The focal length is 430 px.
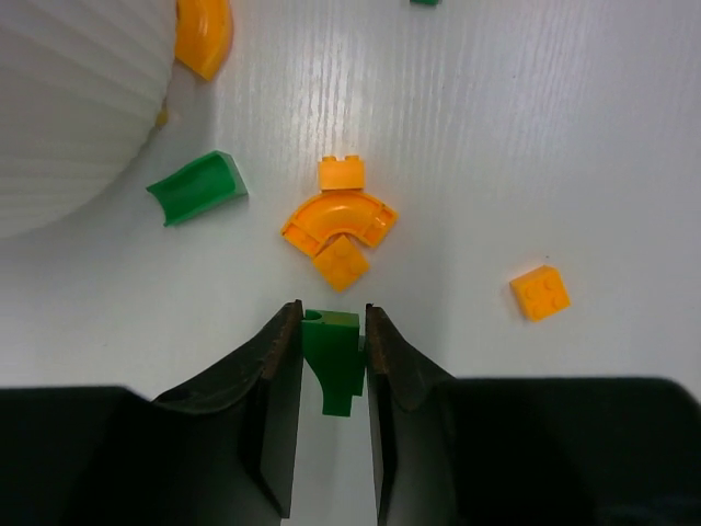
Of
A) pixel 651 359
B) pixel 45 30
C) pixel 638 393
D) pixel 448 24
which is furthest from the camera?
pixel 651 359

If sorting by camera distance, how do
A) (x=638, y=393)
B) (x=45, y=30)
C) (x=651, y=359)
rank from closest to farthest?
(x=638, y=393) → (x=45, y=30) → (x=651, y=359)

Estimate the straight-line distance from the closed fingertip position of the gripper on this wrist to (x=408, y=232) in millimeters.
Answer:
44

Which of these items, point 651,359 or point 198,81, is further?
point 651,359

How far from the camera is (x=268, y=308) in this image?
170 mm

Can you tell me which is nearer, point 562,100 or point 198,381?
point 198,381

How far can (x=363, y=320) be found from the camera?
17.1cm

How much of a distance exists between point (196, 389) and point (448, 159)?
0.402ft

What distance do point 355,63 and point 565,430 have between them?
0.151 meters

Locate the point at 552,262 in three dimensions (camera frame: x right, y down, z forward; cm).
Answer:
(7.8, 0.0, 16.9)

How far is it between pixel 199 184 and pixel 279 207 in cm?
3.0

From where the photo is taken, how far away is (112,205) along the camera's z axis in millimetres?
162

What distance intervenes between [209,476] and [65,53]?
0.278 feet

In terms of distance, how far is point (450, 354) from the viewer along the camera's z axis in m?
0.174

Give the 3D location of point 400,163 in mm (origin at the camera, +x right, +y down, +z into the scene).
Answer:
(17, -37, 162)

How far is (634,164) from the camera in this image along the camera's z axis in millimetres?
163

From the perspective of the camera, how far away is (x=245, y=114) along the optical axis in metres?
0.158

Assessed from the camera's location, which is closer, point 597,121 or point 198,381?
point 198,381

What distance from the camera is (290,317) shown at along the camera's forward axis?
13.1 cm

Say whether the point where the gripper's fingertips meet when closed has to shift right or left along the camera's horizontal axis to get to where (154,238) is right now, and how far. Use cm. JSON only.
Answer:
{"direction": "left", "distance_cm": 7.0}

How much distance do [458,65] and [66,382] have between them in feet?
0.649

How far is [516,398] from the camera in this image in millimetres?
33

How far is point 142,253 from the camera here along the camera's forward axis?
165mm

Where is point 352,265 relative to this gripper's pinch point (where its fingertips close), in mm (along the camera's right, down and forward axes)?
(6, -18, 9)

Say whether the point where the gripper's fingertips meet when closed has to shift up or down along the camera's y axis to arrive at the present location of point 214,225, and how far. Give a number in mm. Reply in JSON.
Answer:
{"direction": "up", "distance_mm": 33}

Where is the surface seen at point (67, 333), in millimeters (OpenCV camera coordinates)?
(-115, 28, 170)

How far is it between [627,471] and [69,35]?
0.110 m
